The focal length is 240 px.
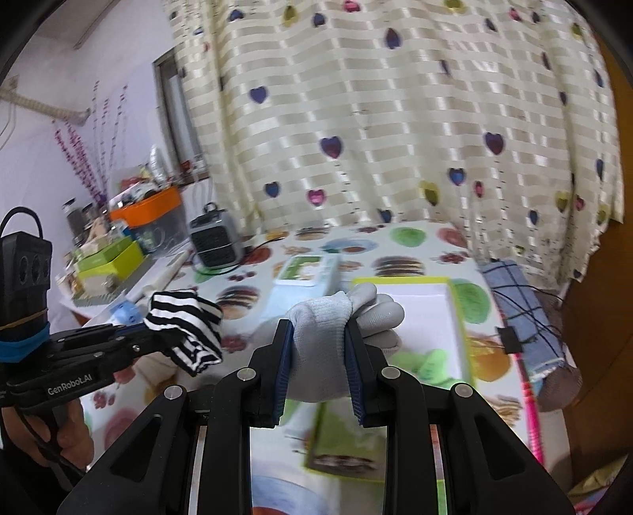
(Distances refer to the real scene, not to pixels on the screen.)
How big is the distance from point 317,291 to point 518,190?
63.6cm

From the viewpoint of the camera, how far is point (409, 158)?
54.8cm

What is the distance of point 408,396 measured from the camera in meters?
0.064

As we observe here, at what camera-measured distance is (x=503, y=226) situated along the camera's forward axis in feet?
1.829

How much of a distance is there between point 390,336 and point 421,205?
586 mm

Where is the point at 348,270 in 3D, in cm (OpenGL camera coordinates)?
(6.4, -1.0, -46.3)

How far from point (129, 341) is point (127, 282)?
2.068 feet

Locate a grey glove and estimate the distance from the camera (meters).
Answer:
(336, 317), 0.114 meters

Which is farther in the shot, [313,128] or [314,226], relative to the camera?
[314,226]

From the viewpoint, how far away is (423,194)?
60.1cm

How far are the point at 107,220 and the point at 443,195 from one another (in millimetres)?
1214

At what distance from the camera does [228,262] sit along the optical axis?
1.798 feet

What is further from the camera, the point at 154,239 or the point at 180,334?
the point at 154,239

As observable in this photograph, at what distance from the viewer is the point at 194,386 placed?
277 millimetres

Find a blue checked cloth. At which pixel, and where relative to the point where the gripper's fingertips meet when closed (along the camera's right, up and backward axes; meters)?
[518,305], offset (0.526, -0.066, -0.330)

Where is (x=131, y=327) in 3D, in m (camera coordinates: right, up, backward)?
(-0.137, -0.046, -0.140)

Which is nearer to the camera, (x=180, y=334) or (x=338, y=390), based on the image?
(x=338, y=390)

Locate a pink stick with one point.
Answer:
[528,403]

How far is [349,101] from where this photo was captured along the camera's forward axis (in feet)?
1.584

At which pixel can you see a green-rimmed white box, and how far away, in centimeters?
[411, 300], 34.8 centimeters

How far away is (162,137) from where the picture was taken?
670 millimetres
